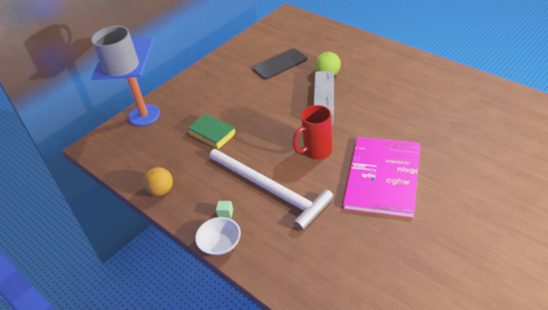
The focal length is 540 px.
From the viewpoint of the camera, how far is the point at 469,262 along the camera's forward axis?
1058 millimetres

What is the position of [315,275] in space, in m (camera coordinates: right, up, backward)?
(0.083, -0.241, -1.073)

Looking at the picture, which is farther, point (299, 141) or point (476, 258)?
point (299, 141)

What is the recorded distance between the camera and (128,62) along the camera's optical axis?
4.229 ft

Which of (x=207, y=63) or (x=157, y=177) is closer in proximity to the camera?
(x=157, y=177)

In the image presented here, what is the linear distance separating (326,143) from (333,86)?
0.866ft

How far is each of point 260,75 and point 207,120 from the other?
0.250 metres

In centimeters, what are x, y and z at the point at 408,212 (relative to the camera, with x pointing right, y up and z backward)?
(28.7, -12.3, -114.3)

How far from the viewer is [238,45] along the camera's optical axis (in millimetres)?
1706

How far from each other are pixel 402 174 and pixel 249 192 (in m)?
0.352

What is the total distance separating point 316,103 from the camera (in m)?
1.401

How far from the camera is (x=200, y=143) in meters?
1.390

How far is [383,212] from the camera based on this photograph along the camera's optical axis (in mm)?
1164

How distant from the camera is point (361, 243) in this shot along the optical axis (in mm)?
1118

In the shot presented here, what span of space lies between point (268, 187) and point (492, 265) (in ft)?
1.629

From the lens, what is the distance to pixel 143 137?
143.2 cm

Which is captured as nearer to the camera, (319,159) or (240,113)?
(319,159)
